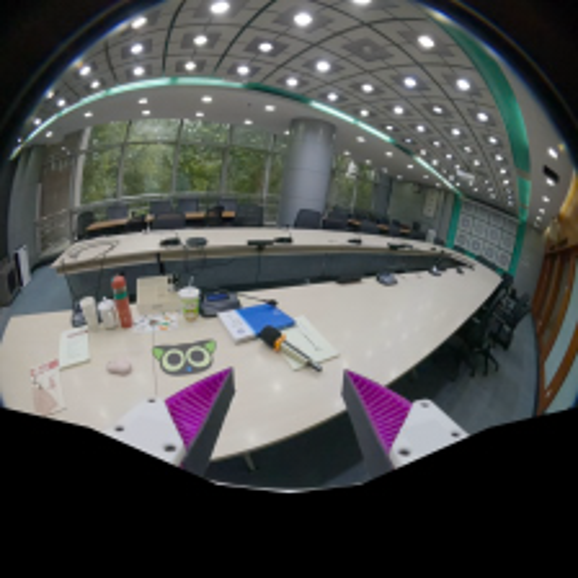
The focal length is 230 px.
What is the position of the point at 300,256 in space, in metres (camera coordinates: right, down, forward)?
(0.141, -0.395, 2.812)

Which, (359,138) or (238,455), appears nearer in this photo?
(238,455)

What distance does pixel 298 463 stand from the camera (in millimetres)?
1081

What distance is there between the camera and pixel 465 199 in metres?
6.77

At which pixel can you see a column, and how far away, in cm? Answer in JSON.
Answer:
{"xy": [310, 176], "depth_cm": 410.3}

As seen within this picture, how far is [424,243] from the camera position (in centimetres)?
487.6

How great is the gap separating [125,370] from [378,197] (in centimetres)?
1004.4

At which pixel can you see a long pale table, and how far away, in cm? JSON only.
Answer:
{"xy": [388, 331], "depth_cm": 107.8}

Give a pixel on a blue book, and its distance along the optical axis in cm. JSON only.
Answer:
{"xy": [254, 321], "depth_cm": 96.0}

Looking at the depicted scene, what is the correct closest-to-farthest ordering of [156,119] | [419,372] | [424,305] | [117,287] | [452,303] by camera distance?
1. [117,287]
2. [424,305]
3. [452,303]
4. [419,372]
5. [156,119]

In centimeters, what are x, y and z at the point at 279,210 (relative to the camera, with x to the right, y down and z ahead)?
(-20.4, -169.1, 470.5)

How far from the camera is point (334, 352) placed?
863mm

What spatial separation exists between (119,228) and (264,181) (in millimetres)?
4082

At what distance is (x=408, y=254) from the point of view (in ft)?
12.28

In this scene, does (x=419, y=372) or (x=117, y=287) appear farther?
(x=419, y=372)

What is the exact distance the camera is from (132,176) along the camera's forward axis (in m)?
3.77

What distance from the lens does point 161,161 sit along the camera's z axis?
402.1cm

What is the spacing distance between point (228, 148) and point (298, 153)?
2.08m

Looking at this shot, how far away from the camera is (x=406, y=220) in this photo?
9062 millimetres

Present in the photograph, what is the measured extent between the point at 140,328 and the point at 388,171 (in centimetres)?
931.0
